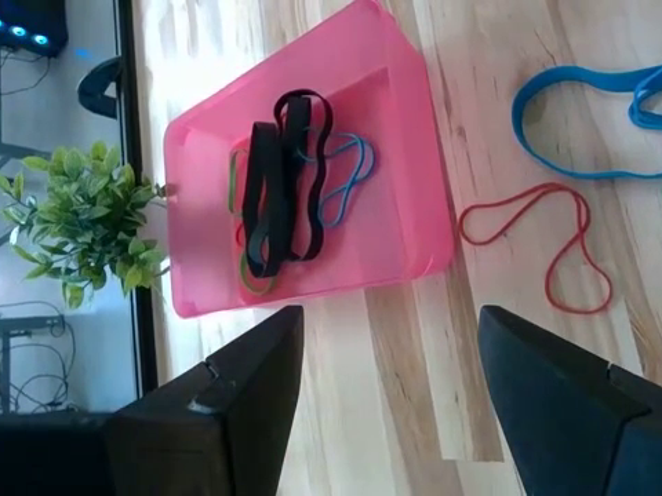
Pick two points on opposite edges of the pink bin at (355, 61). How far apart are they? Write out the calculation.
Real size ≈ 19.3 cm
Edges: (278, 53), (318, 293)
Apparent size = √((318 − 278)² + (293 − 53)²) = 243 px
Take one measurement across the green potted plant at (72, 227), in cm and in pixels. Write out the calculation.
Real size ≈ 13.6 cm
Edges: (13, 246), (151, 203)
Apparent size = √((151 − 13)² + (246 − 203)²) = 145 px
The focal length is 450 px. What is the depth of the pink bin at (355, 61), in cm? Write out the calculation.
Distance from the camera = focal length × real size / apparent size = 450 × 19.3 / 243 = 35.7 cm
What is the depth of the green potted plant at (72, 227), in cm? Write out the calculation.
Distance from the camera = focal length × real size / apparent size = 450 × 13.6 / 145 = 42.2 cm
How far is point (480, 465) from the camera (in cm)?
28.8
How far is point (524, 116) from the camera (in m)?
0.285
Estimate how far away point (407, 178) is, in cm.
26.1
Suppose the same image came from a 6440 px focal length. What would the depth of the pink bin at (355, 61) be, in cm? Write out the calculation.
Distance from the camera = focal length × real size / apparent size = 6440 × 19.3 / 243 = 511.5 cm
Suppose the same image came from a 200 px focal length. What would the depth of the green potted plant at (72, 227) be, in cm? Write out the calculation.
Distance from the camera = focal length × real size / apparent size = 200 × 13.6 / 145 = 18.8 cm
